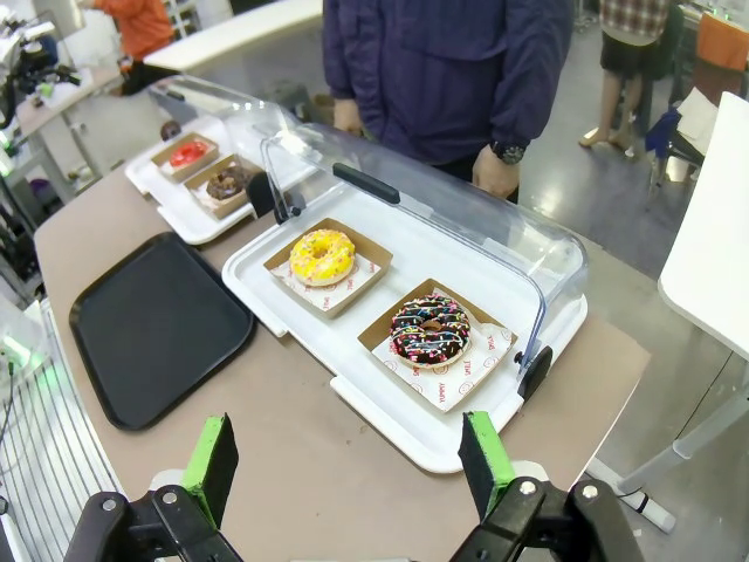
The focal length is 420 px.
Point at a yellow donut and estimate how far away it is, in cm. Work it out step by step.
Pixel: (322, 256)
Edges: (289, 257), (355, 257)
Span in the image = 355 - 289 = 66 px
Physical span ≈ 9.5 cm
Depth = focal length · physical span / span in the image = 420 · 9.5 / 66 = 60.5 cm
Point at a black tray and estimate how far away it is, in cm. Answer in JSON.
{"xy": [156, 327], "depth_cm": 58.8}
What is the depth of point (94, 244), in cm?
75.0
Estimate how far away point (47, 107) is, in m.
1.449
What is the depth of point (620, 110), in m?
2.079
